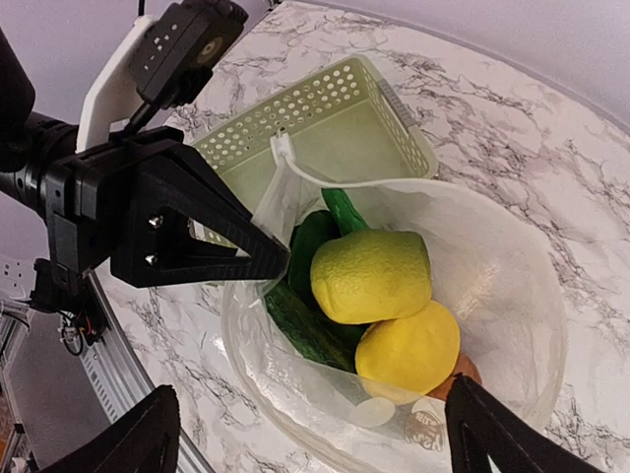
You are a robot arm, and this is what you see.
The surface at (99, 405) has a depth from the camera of 473 mm.
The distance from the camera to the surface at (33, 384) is 571 mm.
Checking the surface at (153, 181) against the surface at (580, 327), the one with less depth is the surface at (153, 181).
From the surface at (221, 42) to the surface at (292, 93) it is 315 mm.
